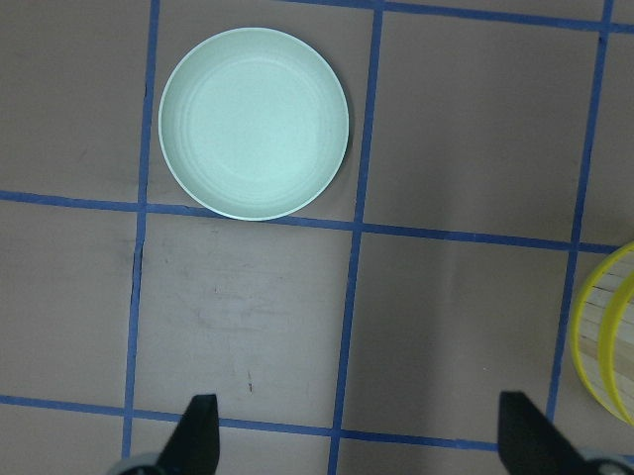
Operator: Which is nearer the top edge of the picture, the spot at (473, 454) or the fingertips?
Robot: the fingertips
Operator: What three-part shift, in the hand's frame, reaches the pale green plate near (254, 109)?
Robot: 8 centimeters to the left / 16 centimeters up / 36 centimeters forward
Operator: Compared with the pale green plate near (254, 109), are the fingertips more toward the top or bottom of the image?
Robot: bottom
